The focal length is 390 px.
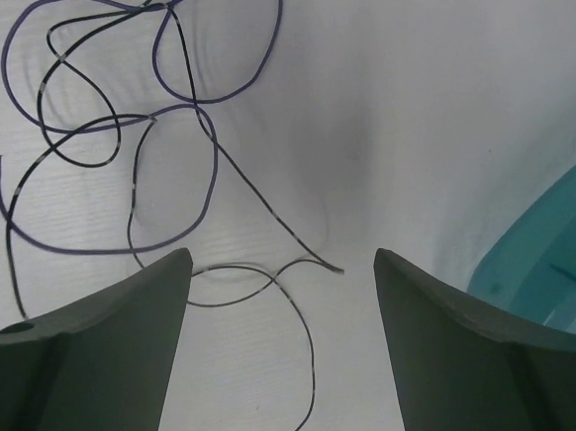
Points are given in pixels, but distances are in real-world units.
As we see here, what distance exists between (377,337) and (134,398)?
7.70 inches

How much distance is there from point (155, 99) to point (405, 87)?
0.131 metres

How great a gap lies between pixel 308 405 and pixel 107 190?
197mm

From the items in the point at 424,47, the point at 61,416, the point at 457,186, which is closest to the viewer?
the point at 61,416

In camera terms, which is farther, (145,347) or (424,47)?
(424,47)

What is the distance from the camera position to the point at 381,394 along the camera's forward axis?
0.278 metres

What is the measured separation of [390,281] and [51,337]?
99 mm

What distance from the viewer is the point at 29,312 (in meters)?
0.208

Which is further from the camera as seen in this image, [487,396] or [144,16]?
[144,16]

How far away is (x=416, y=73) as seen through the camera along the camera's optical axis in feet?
0.684

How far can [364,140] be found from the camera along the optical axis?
21.5 cm

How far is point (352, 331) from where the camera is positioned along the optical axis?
255 millimetres

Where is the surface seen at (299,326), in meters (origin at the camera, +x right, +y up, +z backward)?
(0.007, -0.072, -0.245)

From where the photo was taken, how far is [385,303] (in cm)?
13.6

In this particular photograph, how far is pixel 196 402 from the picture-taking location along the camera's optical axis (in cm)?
24.9

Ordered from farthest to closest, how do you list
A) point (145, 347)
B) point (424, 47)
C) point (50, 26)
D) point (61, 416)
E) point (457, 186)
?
point (457, 186)
point (424, 47)
point (50, 26)
point (145, 347)
point (61, 416)

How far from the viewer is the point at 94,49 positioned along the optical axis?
0.175m

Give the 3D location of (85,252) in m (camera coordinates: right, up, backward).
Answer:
(-0.109, -0.020, -0.203)

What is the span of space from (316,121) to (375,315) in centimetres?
13.4

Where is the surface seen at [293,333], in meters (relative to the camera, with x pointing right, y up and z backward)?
(0.004, -0.076, -0.246)

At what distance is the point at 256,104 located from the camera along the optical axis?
19.7cm

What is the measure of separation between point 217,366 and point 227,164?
0.131m

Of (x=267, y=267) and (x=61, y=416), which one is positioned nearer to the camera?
(x=61, y=416)
